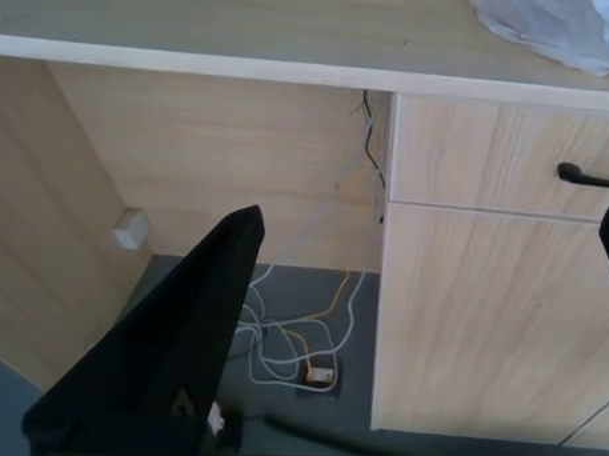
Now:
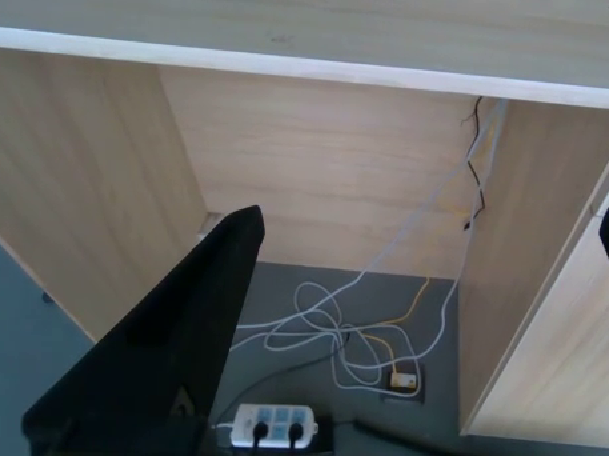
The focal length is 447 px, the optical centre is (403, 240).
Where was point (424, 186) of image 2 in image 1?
[333, 179]
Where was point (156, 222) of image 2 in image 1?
[53, 214]
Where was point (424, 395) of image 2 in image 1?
[339, 389]
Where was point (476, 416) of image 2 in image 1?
[373, 410]
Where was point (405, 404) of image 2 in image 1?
[319, 399]
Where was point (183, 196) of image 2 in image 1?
[89, 190]
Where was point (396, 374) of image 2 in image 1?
[312, 368]
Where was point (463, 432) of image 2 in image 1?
[372, 427]
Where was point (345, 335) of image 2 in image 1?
[265, 330]
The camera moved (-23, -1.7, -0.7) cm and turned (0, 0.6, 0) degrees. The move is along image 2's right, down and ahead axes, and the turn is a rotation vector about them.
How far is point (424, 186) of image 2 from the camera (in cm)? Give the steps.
In image 1: (333, 179)
Lens distortion: small
Corrected for the turn = (333, 179) rotated by (0, -0.6, 0) degrees = (328, 179)
Shift in x = 328 − 424 = -96 px
Pixels from centre = 328 − 403 = -75 px
Depth = (focal length × move right − pixels from centre × move ahead) ÷ shift = (447 × (-23) − (-75) × (-0.7)) ÷ (-96) = (-10281 − 52.5) ÷ (-96) = -10333.5 ÷ (-96) = 107.6 cm
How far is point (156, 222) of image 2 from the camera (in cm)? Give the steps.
In image 1: (53, 214)
Lens distortion: small
Corrected for the turn = (53, 214) rotated by (0, -0.6, 0) degrees = (45, 214)
Shift in x = 45 − 156 = -111 px
Pixels from centre = 45 − 403 = -358 px
Depth = (focal length × move right − pixels from centre × move ahead) ÷ shift = (447 × (-23) − (-358) × (-0.7)) ÷ (-111) = (-10281 − 250.6) ÷ (-111) = -10531.6 ÷ (-111) = 94.9 cm
